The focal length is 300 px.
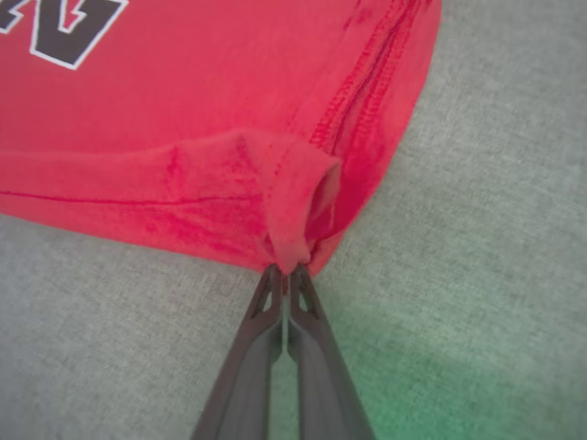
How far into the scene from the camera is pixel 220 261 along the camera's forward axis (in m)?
0.11

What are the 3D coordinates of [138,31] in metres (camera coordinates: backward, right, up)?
(-0.136, -0.070, 0.085)

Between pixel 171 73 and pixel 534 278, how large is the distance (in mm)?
155

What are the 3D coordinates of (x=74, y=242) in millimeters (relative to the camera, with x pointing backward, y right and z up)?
(-117, -89, -9)

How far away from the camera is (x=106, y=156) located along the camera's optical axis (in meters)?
0.12

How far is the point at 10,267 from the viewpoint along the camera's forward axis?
0.391 ft

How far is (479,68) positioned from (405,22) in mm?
33

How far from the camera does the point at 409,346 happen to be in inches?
3.69

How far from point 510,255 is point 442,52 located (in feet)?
0.27

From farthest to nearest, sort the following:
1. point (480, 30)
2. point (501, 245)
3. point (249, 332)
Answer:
point (480, 30) → point (501, 245) → point (249, 332)

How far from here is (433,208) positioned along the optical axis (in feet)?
0.34

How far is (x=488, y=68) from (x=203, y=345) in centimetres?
14.8

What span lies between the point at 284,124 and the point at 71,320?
0.11 m

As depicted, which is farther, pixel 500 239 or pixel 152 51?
pixel 152 51

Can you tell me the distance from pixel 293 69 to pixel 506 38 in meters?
0.09

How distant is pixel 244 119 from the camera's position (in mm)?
119

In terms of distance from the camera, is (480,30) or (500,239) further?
(480,30)

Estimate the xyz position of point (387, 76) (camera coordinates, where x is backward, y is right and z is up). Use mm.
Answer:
(-115, 34, 52)

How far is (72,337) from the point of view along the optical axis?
108 mm

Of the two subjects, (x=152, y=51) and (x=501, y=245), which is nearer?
(x=501, y=245)

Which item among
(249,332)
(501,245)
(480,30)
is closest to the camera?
(249,332)

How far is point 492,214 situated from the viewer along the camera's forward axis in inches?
4.04

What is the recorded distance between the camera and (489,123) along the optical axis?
0.370 feet
